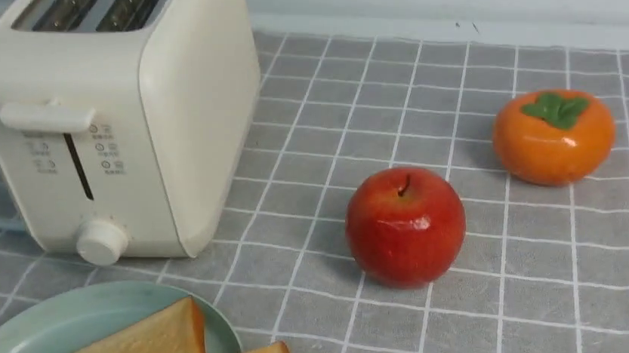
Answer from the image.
Measured across, the apple @ x=406, y=211 comes to 8 centimetres.
